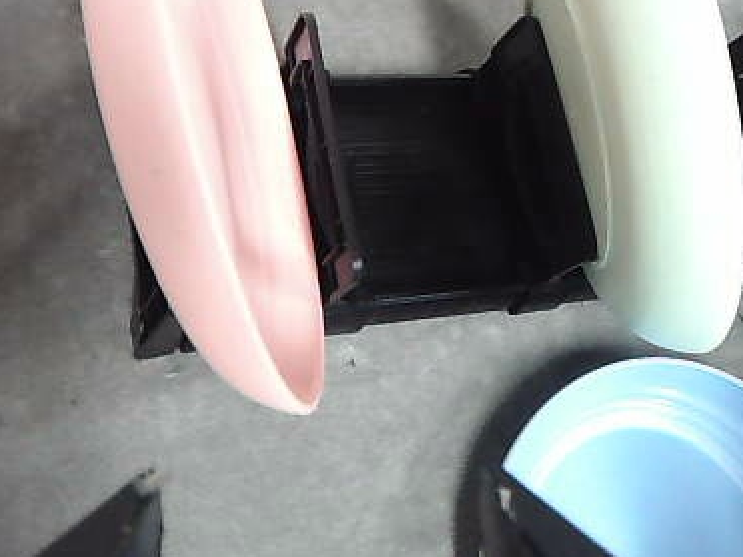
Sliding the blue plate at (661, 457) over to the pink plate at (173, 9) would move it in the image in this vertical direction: up.
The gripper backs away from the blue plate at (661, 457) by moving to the left.
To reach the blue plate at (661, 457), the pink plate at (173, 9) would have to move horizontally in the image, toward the right.
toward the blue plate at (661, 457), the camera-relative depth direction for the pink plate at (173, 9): farther
